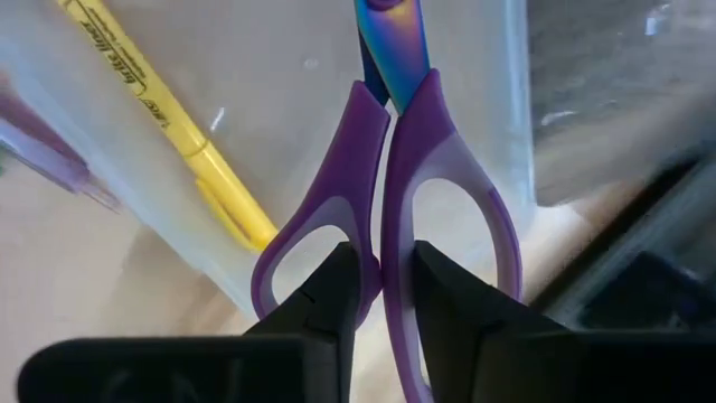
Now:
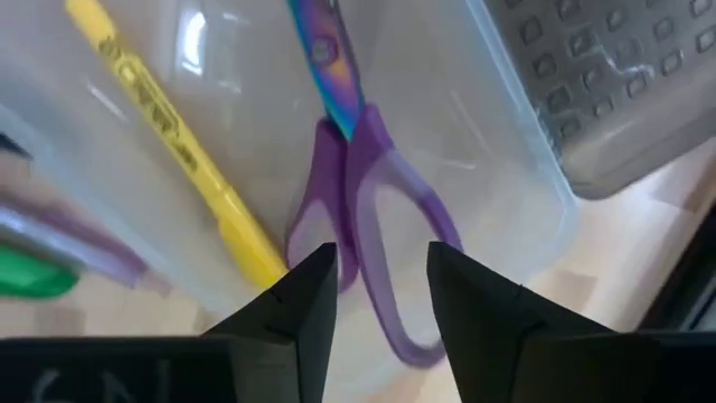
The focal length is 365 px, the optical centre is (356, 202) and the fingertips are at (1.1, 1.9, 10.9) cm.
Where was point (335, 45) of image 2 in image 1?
out of view
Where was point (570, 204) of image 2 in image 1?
[527, 207]
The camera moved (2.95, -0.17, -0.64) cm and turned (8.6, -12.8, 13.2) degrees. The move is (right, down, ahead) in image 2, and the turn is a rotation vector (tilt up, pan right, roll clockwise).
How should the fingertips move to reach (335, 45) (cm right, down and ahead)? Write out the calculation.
Match in image 1: out of view, so can't triangulate
Depth by eye ≈ 13.0 cm
Right of the camera = (x − centre x) × depth / focal length = (335 − 356) × 13.0 / 365 = -0.7 cm
Down from the camera = (y − centre y) × depth / focal length = (45 − 202) × 13.0 / 365 = -5.6 cm
From the fingertips = (right, down, depth) − fingertips = (-0.7, -5.6, 13.0) − (1.1, 1.9, 10.9) = (-1.8, -7.5, 2.1) cm
Between the fingers? no
